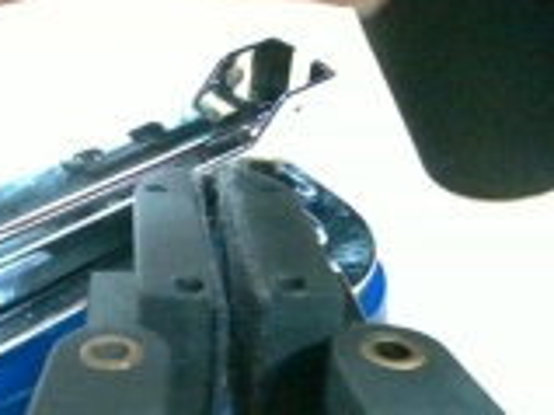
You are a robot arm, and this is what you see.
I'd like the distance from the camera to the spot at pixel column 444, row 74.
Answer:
Approximately 3.1 inches.
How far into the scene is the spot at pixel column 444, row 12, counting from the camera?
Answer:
Approximately 2.9 inches.
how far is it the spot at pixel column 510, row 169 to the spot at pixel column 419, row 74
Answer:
Approximately 0.6 inches.
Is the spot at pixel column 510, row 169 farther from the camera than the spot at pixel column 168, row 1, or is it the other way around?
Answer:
The spot at pixel column 168, row 1.
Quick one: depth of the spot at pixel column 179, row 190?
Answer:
Approximately 3.8 inches.
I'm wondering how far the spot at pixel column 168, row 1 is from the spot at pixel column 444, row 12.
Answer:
Approximately 6.9 inches.
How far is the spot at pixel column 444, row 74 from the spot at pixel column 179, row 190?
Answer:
Approximately 1.4 inches.
